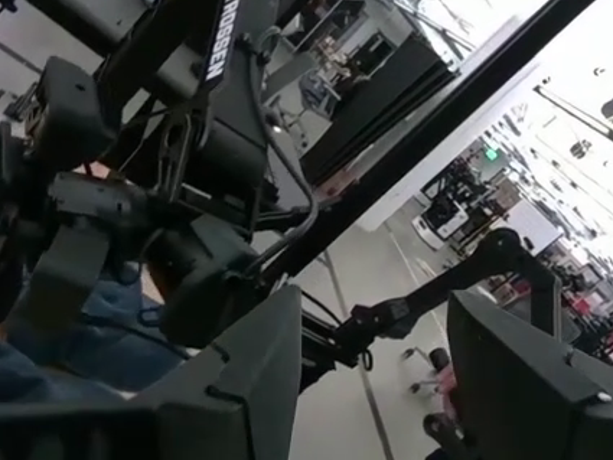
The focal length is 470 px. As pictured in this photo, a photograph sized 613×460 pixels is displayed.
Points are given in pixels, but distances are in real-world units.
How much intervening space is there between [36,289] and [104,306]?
270mm

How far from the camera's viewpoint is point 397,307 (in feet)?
2.839

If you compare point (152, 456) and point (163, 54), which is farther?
point (163, 54)

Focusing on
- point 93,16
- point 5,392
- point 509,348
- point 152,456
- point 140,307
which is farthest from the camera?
point 93,16

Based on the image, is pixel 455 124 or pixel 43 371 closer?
pixel 43 371

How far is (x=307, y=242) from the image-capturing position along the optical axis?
2.369ft

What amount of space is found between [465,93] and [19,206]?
21.33 inches

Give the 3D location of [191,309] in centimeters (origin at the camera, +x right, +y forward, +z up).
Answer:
(-7.1, 29.7, -5.0)

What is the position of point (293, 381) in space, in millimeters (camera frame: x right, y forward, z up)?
(-2, 91, -29)

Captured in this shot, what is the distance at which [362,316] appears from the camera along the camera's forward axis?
2.938ft

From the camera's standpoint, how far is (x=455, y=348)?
0.098 m

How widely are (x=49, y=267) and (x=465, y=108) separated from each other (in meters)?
0.547

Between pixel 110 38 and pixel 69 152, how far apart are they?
66.0 cm

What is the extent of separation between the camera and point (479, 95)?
622 millimetres

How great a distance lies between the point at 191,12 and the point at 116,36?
0.402 meters

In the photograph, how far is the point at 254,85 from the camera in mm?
359

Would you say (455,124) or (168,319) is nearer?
(168,319)

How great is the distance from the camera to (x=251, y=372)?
67 millimetres

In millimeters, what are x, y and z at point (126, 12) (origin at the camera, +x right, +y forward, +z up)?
(-344, 913, 418)

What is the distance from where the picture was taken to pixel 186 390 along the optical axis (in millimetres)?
62

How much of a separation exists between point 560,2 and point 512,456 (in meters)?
0.662

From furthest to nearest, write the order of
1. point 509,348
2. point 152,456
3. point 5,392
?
1. point 5,392
2. point 509,348
3. point 152,456

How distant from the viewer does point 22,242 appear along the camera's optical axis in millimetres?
283
